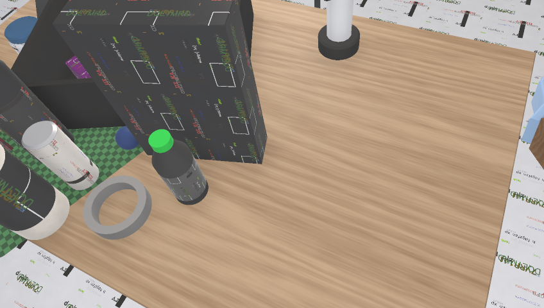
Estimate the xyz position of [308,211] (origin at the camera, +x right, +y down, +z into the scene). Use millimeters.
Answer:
(57, 89, 586)

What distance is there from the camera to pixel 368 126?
0.66 meters

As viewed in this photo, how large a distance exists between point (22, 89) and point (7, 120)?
5.4 centimetres

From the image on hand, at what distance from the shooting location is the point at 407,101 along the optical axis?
26.68 inches

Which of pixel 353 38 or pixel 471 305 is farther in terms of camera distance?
pixel 353 38

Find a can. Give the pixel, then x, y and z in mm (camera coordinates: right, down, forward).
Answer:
[60,154], at (-319, 1, 574)

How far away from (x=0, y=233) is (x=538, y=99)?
0.77 meters

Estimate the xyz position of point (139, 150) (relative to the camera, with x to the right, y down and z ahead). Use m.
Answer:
(-0.240, -0.006, 0.688)

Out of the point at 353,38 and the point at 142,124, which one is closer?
the point at 142,124

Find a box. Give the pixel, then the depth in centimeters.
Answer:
[172,71], 47.9 centimeters

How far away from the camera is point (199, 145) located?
24.52 inches

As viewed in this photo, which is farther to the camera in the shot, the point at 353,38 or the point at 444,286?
the point at 353,38

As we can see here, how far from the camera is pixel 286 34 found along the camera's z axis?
812 millimetres

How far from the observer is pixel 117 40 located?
44.7 cm

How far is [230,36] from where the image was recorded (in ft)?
1.39

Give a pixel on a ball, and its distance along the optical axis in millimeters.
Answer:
(126, 138), 658 millimeters

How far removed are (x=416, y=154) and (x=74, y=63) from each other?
2.088ft

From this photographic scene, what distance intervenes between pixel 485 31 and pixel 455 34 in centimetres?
13.9

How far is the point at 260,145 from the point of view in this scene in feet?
2.04

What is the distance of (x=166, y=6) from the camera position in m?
0.43
